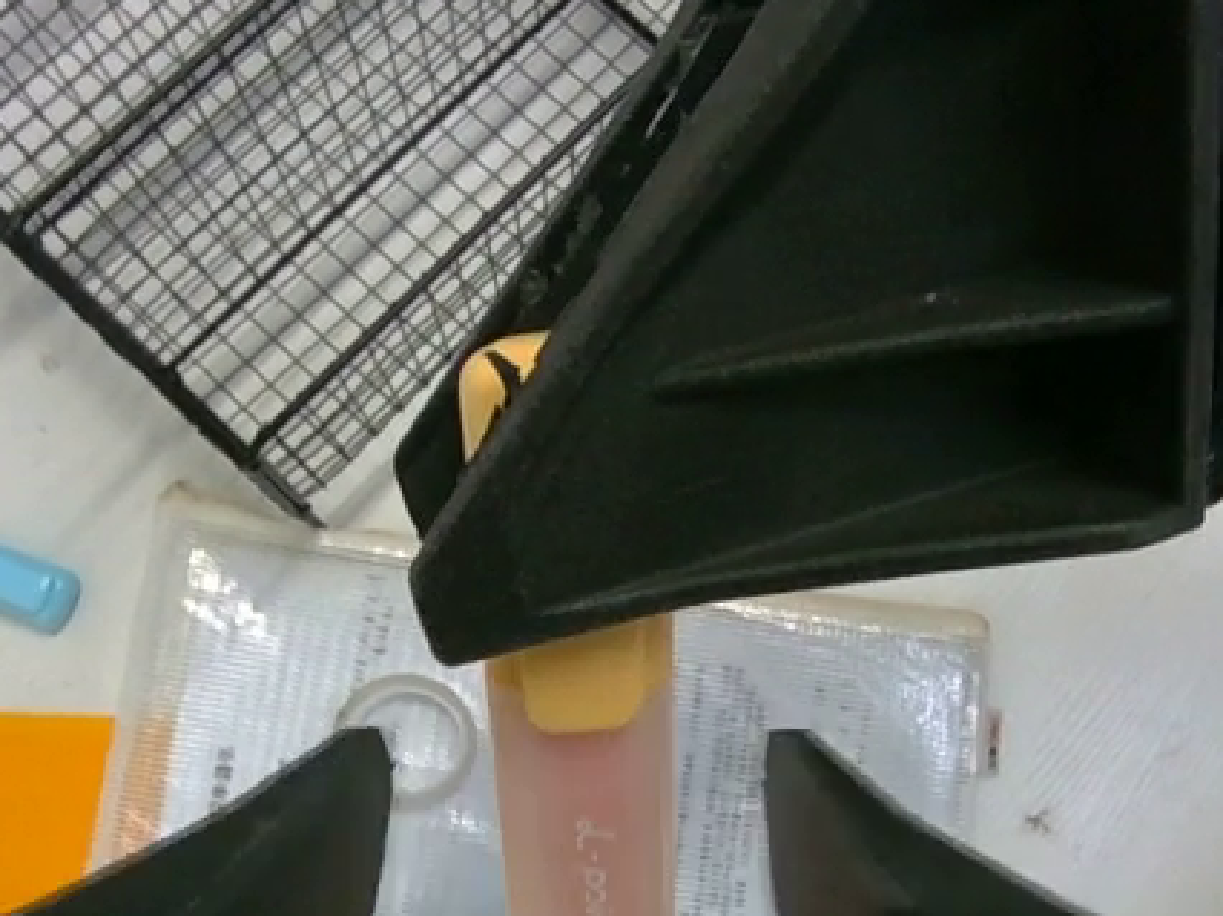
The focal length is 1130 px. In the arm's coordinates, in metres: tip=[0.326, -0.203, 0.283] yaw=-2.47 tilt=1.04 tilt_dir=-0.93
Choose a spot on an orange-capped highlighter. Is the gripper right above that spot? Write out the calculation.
Orange-capped highlighter: at (581, 707)
Spot straight below the gripper: (572, 753)
Offset right in the picture ~ 0.002 m
Offset up in the picture ~ 0.005 m
Picture right, in the arm's axes = (cos(yaw), sin(yaw)) = (cos(-2.47), sin(-2.47)) = (-0.783, -0.622)
Picture up, in the arm's axes = (-sin(yaw), cos(yaw)) = (0.622, -0.783)
Move = offset right * picture right + offset up * picture up = 0.002 * (-0.783, -0.622) + 0.005 * (0.622, -0.783) = (0.002, -0.005) m
New position = tip + move = (0.326, -0.203) + (0.002, -0.005) = (0.328, -0.208) m
Length of the move = sqrt(0.002**2 + (-0.005)**2) = 0.005 m
Lined up (within 0.02 m)? 0.005 < 0.02, so yes
